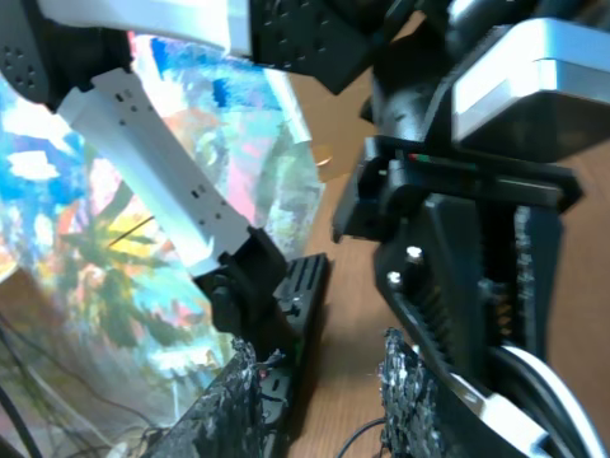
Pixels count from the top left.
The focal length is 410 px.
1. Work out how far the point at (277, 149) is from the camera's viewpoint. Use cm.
98.6 cm
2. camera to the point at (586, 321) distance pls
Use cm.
38.4 cm
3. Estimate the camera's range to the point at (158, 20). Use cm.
24.5 cm
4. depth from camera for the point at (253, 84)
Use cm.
91.6 cm
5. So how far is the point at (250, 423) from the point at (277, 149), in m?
0.927 m
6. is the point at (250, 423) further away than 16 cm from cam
No
